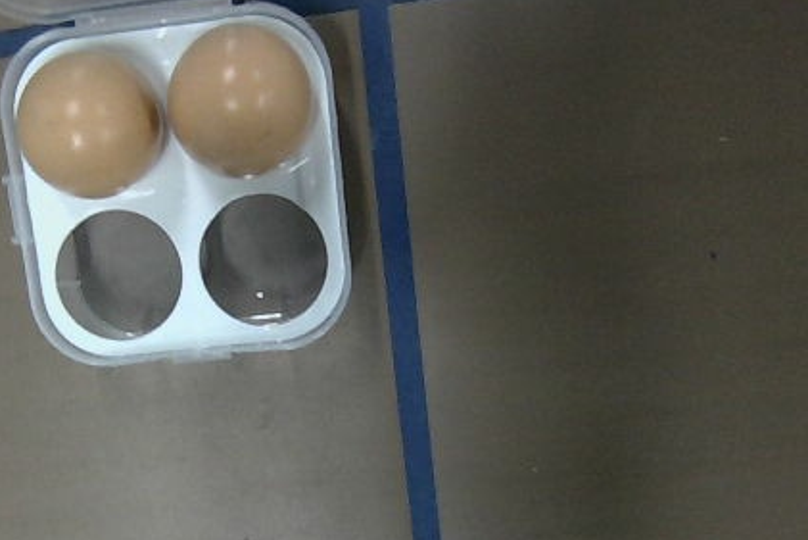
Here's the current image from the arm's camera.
<question>Turn this picture through a full turn: is the brown egg at pixel (240,108) then on the right or left of it? Return JSON.</question>
<answer>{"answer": "left"}</answer>
<question>Does the brown egg at pixel (240,108) lie within pixel columns 0 to width / 2? Return JSON.</question>
<answer>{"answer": "yes"}</answer>
